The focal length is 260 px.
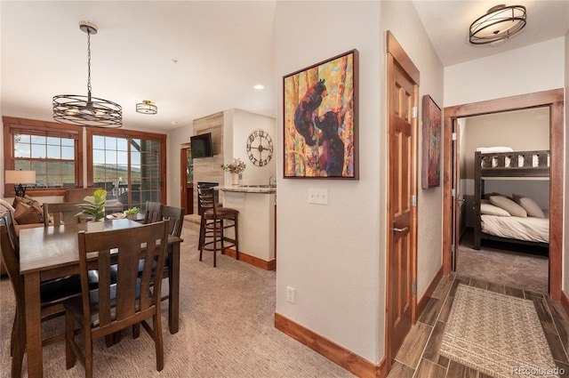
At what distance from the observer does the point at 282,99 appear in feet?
6.55

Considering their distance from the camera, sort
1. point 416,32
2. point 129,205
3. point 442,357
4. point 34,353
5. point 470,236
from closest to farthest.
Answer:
1. point 34,353
2. point 442,357
3. point 416,32
4. point 470,236
5. point 129,205

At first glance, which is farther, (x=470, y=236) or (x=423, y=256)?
(x=470, y=236)

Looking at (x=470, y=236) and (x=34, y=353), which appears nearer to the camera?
(x=34, y=353)

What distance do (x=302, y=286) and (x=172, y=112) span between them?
200 inches

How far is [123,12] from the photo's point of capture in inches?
87.1

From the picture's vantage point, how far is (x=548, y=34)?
2451 millimetres

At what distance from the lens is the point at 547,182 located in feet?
16.4

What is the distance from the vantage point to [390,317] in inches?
64.9

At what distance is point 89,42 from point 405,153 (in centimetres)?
322

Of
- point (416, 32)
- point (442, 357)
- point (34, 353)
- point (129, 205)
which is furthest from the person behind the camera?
point (129, 205)

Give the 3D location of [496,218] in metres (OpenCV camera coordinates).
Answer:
(3.46, 0.48, 4.21)

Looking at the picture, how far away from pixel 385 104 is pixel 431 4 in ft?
4.08

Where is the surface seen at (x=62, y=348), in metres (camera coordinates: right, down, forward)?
(-1.60, 1.15, 1.86)

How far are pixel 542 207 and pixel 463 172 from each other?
1455 millimetres

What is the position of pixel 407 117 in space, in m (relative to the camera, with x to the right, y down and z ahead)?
(0.95, -0.55, 1.99)

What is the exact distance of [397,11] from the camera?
1755 mm

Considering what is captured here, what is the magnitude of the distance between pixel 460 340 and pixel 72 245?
115 inches

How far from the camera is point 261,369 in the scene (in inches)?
65.2

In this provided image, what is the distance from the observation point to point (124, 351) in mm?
1819

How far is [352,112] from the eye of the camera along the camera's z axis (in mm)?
1552

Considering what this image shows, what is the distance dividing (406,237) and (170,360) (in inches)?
74.7

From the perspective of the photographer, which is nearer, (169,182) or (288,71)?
(288,71)
